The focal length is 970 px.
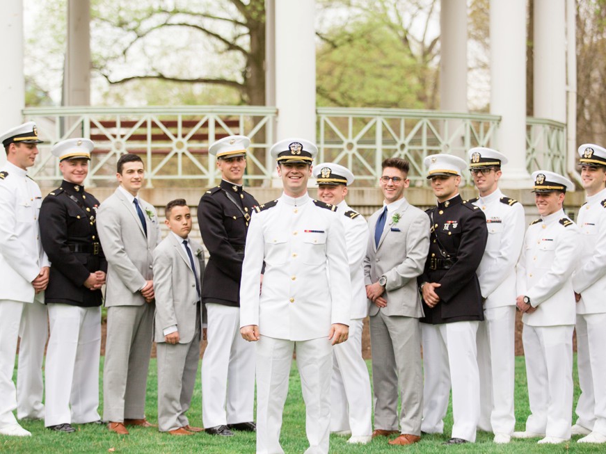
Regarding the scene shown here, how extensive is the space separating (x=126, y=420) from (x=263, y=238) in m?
2.77

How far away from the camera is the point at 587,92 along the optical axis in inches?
1251

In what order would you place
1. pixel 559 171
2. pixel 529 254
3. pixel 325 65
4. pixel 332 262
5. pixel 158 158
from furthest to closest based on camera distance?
pixel 325 65, pixel 158 158, pixel 559 171, pixel 529 254, pixel 332 262

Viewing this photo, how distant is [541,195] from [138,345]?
3.78 metres

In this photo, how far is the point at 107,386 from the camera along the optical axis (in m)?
8.40

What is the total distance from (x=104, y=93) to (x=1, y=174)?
25.2 metres

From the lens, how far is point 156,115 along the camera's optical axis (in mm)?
15074

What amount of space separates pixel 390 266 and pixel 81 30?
12954 millimetres

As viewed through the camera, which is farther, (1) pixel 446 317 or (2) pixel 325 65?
(2) pixel 325 65

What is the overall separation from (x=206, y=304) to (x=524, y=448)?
2941 millimetres

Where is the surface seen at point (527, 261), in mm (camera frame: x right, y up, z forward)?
(1930, -300, 8340)

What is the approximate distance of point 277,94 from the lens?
1448 centimetres

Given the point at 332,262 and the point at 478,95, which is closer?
the point at 332,262

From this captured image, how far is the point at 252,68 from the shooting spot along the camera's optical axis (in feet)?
76.3

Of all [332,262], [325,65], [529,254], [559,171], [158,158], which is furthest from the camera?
[325,65]

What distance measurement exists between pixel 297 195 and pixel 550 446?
9.49 ft

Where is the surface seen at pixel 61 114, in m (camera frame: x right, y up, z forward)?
(-3.71, 1.73, 14.88)

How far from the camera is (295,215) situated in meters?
6.84

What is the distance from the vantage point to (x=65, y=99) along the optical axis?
19.5 metres

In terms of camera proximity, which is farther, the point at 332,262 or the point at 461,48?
the point at 461,48

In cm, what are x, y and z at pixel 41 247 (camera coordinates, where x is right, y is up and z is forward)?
(-230, -18, 850)

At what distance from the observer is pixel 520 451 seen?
24.2ft

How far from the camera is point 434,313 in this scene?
8.12 m
